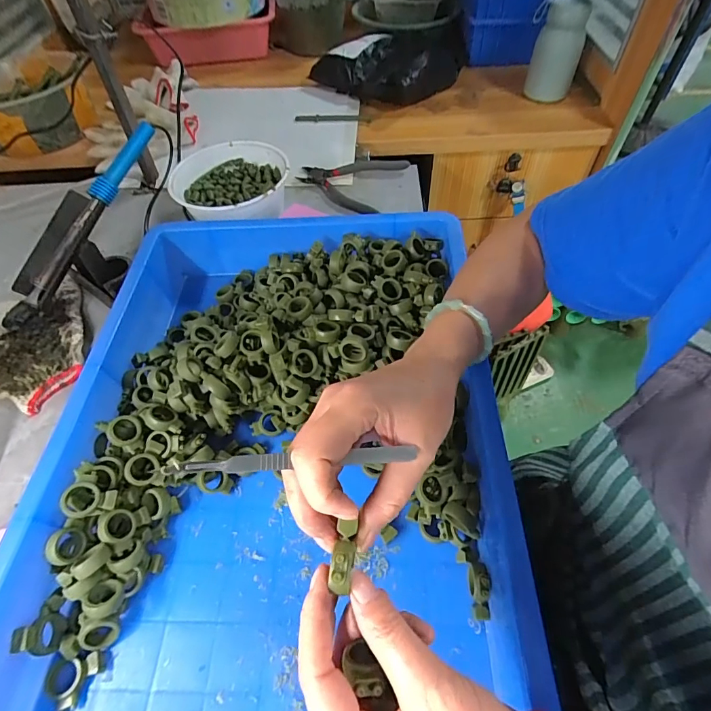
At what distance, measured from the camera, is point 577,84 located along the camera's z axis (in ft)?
2.556

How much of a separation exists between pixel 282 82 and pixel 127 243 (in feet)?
1.874

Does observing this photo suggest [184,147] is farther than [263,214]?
Yes

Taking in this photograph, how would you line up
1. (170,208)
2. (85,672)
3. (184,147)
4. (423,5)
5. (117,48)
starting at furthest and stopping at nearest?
(117,48)
(423,5)
(184,147)
(170,208)
(85,672)

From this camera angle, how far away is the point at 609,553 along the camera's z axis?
0.307 m

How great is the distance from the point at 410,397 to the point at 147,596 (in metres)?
0.278

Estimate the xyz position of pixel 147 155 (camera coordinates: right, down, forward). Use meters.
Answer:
(-0.341, -0.329, 0.671)

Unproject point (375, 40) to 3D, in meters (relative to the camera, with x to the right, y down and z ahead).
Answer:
(0.041, -0.647, 0.841)

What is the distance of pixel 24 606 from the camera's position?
0.302m

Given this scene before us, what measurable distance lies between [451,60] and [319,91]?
1.198ft

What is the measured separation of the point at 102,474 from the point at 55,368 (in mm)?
206

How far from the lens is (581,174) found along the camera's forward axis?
80.7 centimetres

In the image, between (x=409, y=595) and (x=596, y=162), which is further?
(x=596, y=162)

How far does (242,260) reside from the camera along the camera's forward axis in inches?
21.30

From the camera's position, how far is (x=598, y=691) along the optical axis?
12.42 inches

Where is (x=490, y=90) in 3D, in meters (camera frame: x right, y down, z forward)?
(0.271, -0.531, 0.822)

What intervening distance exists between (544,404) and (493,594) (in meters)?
1.061

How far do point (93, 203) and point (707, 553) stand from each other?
0.620 metres

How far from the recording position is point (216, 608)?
32.9cm

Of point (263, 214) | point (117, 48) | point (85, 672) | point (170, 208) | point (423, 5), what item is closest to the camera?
point (85, 672)

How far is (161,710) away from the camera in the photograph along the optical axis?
0.297 metres

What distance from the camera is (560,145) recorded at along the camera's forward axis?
0.747 m
